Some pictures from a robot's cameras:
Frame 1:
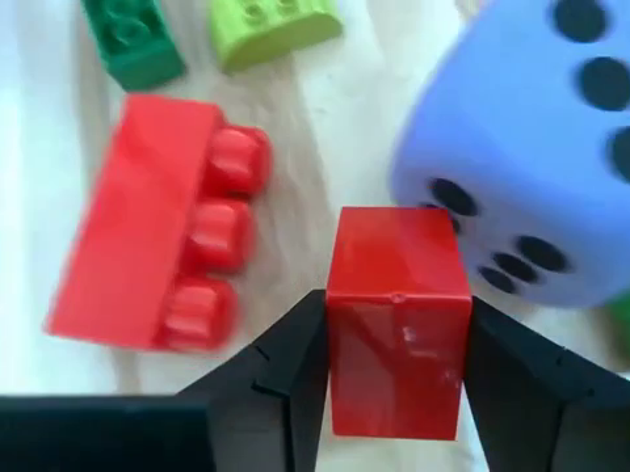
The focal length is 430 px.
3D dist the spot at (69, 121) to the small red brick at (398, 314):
19cm.
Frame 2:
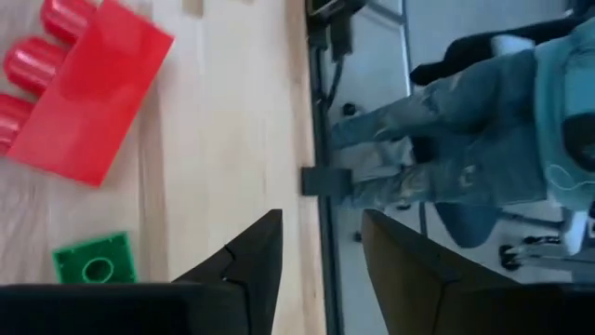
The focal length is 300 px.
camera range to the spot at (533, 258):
230cm.
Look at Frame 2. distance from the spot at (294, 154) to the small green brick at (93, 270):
16cm.
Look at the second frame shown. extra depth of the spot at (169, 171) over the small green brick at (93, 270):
5cm.
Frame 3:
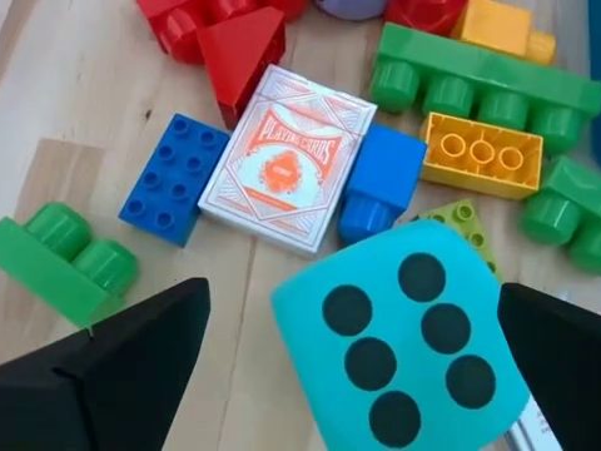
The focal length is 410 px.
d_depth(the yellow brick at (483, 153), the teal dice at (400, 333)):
8cm.
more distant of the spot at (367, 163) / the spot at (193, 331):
The spot at (367, 163).
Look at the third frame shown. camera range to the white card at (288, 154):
22cm.
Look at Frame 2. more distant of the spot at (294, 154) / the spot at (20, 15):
The spot at (294, 154).
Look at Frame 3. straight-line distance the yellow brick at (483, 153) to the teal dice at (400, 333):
13cm.
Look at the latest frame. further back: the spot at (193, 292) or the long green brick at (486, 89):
The long green brick at (486, 89).
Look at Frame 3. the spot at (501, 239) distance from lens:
23cm.
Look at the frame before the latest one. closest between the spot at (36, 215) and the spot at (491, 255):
The spot at (36, 215).
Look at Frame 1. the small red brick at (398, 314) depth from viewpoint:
9cm.
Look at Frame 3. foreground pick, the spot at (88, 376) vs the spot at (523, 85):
The spot at (88, 376).
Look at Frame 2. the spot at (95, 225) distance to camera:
17cm.
